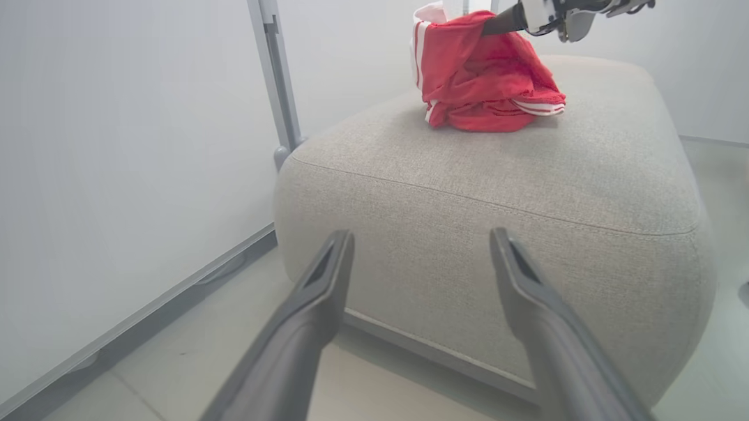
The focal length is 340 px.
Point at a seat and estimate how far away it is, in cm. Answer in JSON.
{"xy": [504, 178], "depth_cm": 34.2}
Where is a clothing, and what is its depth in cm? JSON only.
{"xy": [484, 81], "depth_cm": 40.3}
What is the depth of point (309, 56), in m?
0.74
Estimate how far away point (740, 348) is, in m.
0.51
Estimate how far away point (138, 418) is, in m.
0.43
